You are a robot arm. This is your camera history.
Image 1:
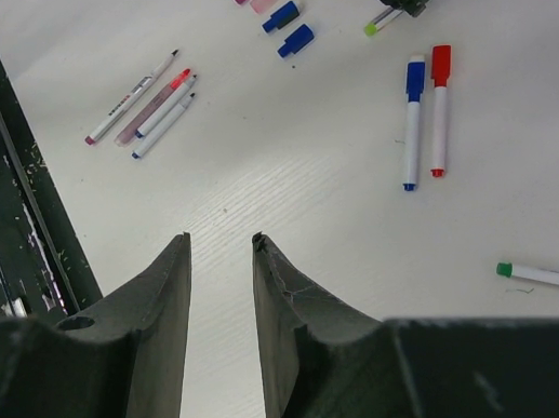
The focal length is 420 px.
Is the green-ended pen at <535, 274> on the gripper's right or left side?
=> right
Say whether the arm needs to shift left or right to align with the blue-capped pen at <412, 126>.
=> right
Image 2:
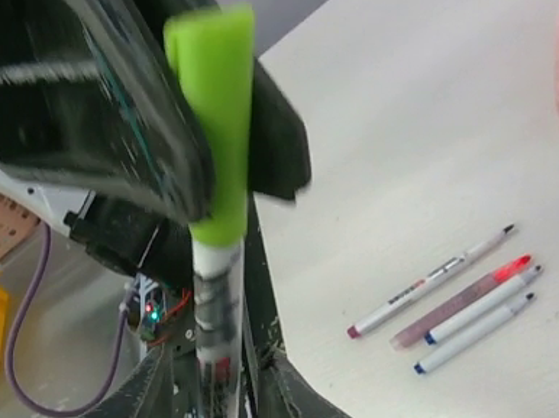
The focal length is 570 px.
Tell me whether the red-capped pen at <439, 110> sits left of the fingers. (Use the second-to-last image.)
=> no
